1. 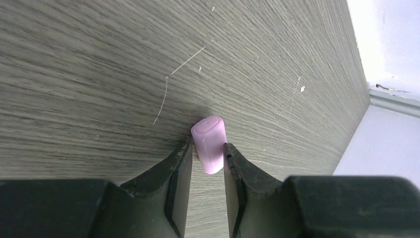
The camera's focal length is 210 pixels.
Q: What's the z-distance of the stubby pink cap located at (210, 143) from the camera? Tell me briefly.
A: 14.2 cm from the camera.
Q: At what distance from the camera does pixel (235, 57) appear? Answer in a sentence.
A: Its depth is about 14.8 cm.
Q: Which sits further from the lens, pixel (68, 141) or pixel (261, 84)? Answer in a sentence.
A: Pixel (261, 84), it's more distant.
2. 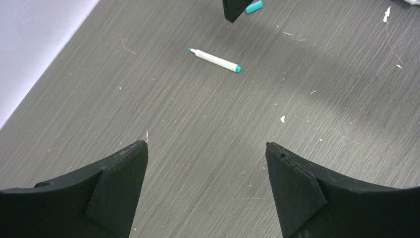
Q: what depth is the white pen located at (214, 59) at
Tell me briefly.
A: Roughly 39.0 cm from the viewpoint.
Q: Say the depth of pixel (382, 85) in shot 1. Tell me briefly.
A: Close to 46.6 cm.
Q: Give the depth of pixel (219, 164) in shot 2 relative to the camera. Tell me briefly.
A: Roughly 35.0 cm from the viewpoint.
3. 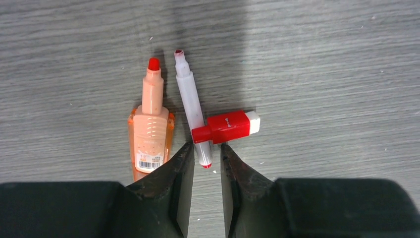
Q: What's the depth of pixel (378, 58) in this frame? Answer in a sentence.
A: It's roughly 11.5 cm from the lens.
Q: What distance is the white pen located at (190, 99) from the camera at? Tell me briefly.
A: About 11.8 cm from the camera.
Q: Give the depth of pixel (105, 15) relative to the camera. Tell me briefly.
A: About 9.8 cm.
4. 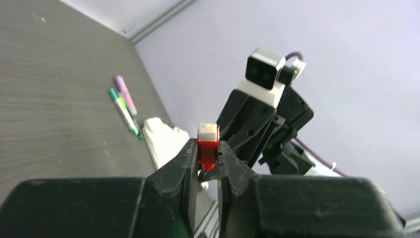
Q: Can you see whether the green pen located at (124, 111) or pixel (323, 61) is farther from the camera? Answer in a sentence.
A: The more distant is pixel (323, 61).
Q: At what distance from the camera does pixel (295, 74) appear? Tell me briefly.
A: 26.4 cm or so.
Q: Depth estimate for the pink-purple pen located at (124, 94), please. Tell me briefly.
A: Around 58.2 cm.
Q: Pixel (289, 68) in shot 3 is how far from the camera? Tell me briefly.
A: 11.7 cm or so.
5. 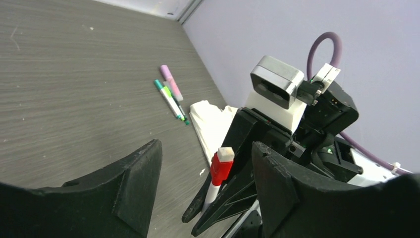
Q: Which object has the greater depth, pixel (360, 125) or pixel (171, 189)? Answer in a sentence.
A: Pixel (360, 125) is farther.
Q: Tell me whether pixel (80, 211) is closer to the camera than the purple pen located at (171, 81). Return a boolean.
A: True
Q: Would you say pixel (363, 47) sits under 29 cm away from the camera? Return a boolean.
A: False
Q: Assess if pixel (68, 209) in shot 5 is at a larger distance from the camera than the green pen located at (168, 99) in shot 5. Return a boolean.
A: False
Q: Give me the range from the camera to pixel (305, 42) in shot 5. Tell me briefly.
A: Close to 64.1 cm.
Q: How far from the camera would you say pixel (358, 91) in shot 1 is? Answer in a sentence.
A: The depth is 38.4 cm.
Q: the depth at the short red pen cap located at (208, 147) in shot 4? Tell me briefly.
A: 13.0 cm or so.
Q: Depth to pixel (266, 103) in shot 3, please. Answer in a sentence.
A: Its depth is about 13.1 cm.
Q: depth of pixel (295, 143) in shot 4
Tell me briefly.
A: Around 39.4 cm.
